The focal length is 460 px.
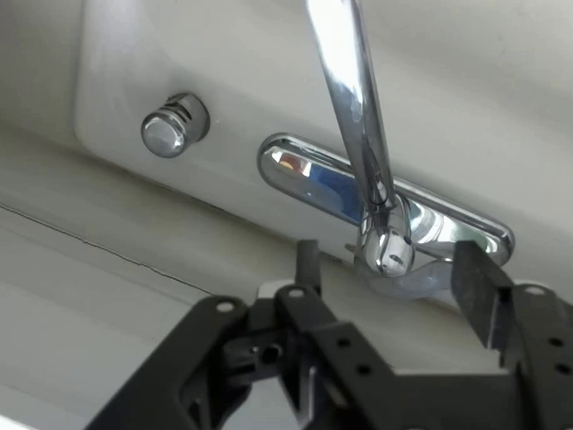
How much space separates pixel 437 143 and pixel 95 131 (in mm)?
329

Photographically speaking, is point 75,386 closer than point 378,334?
Yes

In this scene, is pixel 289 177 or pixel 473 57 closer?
pixel 289 177

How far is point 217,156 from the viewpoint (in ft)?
1.464

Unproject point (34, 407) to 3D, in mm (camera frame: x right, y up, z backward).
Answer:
(-154, -118, -288)

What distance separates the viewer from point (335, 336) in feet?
0.320

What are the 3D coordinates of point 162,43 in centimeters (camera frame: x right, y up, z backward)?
(-10.9, 15.2, -41.0)

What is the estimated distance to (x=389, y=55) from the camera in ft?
1.772

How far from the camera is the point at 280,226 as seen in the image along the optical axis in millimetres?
468

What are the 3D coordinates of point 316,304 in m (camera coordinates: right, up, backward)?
(0.008, -0.024, -0.120)

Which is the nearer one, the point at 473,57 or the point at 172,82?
the point at 172,82

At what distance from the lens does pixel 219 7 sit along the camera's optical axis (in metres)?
0.394

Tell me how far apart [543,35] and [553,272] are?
26.8 centimetres

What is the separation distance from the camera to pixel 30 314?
34.8 cm

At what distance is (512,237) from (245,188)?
10.17 inches

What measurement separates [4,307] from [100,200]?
0.454 ft

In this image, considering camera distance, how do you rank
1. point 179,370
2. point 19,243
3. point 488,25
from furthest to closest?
point 488,25
point 19,243
point 179,370

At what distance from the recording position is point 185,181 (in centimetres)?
46.7

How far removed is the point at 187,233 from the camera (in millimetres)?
452

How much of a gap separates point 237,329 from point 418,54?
0.506 m

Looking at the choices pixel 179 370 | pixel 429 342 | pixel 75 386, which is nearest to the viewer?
pixel 179 370

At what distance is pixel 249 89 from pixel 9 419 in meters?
0.299

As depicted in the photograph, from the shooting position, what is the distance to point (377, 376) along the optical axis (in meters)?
0.085
